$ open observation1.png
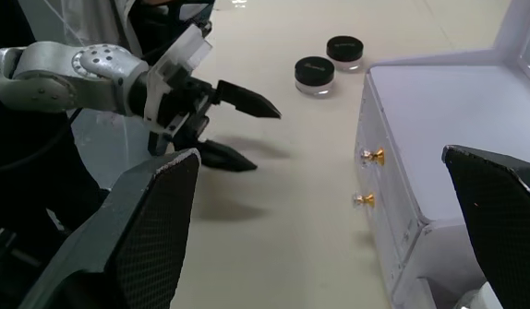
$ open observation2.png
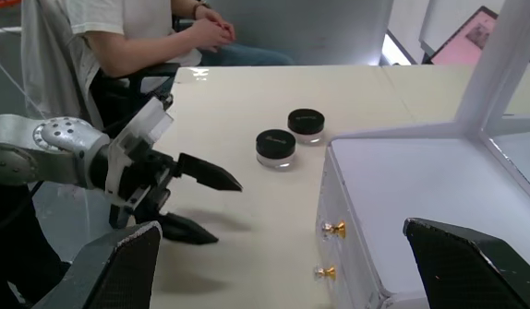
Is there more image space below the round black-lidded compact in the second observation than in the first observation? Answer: no
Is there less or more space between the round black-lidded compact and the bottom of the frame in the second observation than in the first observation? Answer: less
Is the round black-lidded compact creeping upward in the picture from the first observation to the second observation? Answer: no
